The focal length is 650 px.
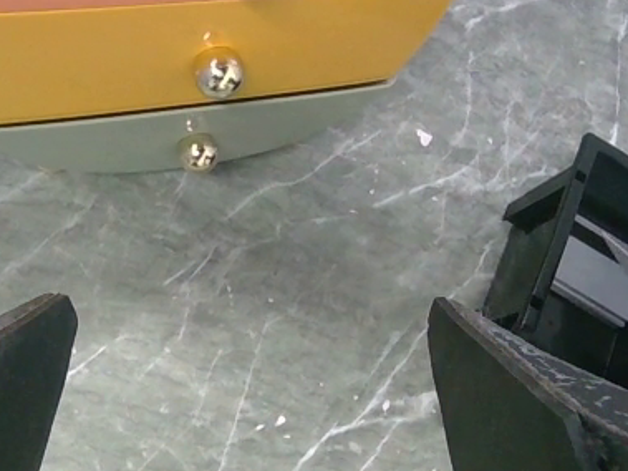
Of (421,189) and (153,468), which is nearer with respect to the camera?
(153,468)

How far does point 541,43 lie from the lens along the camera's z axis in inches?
20.87

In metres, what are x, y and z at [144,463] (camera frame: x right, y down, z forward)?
(-0.094, 0.126, 0.353)

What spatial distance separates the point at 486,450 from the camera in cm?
12.2

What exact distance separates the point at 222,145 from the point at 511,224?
0.22 meters

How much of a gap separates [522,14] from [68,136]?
388mm

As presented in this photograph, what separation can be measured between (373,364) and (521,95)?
0.24 m

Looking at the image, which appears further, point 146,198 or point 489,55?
point 489,55

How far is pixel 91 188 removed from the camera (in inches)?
15.32

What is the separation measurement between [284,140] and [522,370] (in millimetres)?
295

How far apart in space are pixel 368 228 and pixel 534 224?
0.11 metres

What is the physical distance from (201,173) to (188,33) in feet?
0.52

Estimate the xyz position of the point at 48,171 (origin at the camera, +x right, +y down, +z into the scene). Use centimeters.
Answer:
(-16.1, -3.9, 38.5)

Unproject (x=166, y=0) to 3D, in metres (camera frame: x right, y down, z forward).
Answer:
(-0.055, -0.088, 0.239)

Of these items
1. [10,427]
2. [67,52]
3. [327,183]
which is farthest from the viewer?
[327,183]

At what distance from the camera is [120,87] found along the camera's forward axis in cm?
28.3

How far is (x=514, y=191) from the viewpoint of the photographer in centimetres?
47.9

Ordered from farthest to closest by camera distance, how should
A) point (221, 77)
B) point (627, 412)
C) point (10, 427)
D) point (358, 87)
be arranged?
1. point (358, 87)
2. point (221, 77)
3. point (10, 427)
4. point (627, 412)

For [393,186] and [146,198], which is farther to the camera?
[393,186]

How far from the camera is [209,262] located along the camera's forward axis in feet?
1.30

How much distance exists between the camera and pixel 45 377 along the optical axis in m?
0.14

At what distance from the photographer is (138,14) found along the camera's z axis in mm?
240

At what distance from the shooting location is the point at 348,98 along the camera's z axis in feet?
1.17
